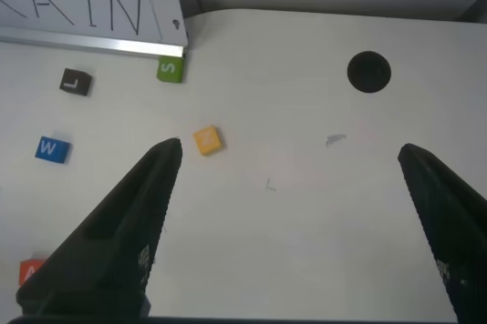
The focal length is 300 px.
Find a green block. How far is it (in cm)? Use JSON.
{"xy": [170, 67], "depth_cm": 38.9}
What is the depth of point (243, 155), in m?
0.39
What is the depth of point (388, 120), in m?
0.39
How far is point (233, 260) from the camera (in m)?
0.38
